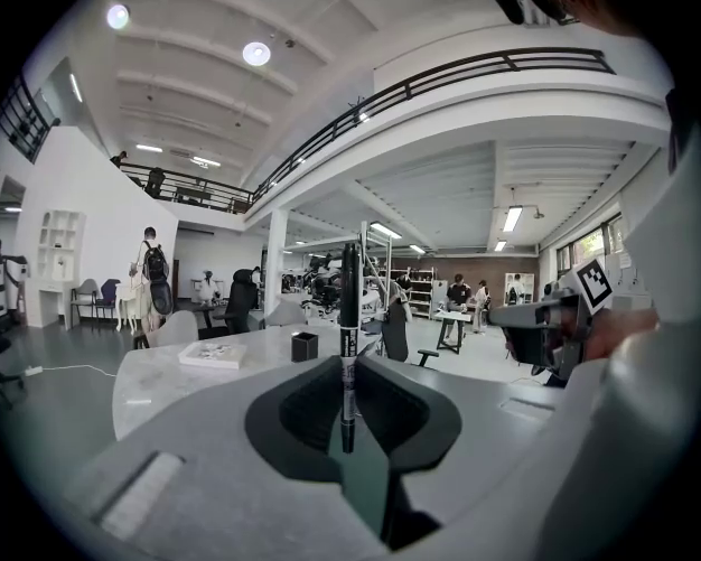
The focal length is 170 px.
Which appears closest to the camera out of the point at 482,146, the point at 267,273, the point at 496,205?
the point at 482,146

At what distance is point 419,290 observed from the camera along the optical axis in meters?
6.194

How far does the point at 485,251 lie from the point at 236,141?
33.182 ft

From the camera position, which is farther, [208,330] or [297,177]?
[297,177]

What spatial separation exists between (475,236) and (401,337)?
4609mm

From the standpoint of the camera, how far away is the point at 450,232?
4366 millimetres

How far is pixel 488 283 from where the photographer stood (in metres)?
4.987

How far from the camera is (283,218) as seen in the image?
3132 mm

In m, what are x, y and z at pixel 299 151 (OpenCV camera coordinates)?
(-1.062, -2.707, 2.928)

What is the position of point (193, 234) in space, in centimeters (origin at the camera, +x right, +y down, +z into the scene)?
(-483.2, -138.4, 393.3)

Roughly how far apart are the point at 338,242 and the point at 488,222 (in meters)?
3.752

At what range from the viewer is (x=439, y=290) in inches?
232.32

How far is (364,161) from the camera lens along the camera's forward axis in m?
1.619

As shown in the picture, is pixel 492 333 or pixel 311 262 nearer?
pixel 311 262

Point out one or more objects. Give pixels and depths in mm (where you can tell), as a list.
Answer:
- black marker (348, 310)
- pen holder (305, 346): 687 mm

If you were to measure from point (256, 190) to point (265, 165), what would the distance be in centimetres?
134.5

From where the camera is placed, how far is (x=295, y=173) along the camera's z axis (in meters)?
2.388

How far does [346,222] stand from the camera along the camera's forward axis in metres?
4.525
